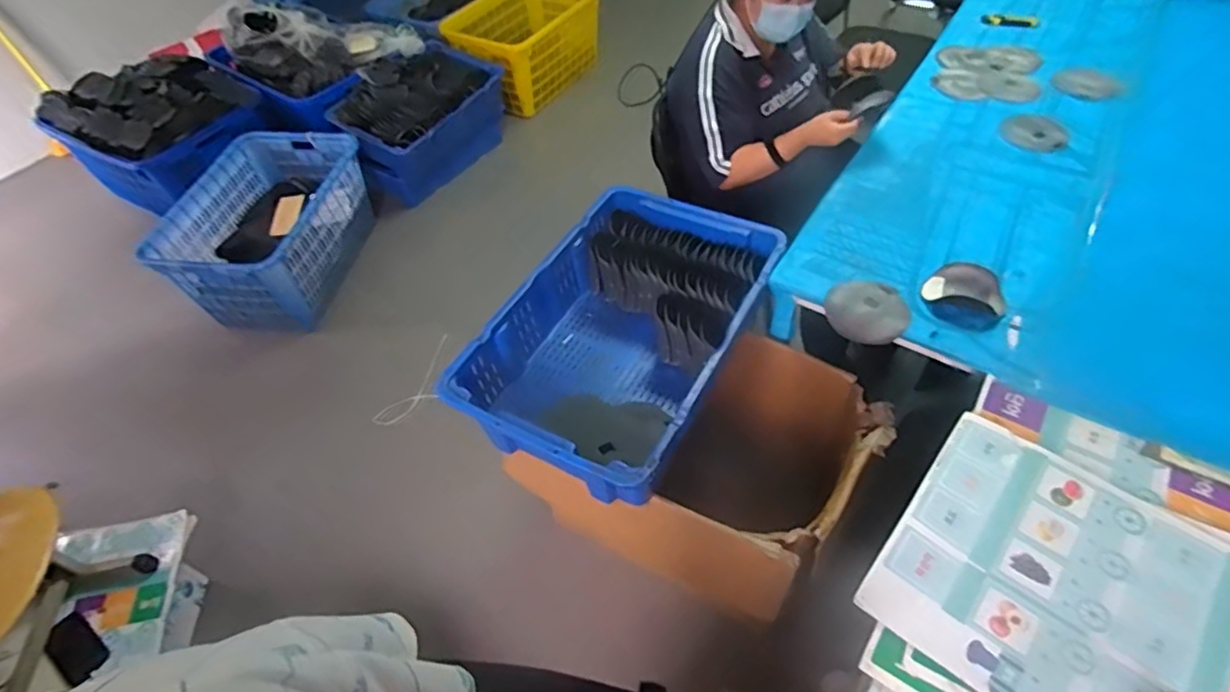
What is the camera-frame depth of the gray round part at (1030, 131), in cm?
151.7
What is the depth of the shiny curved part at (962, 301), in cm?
115.7
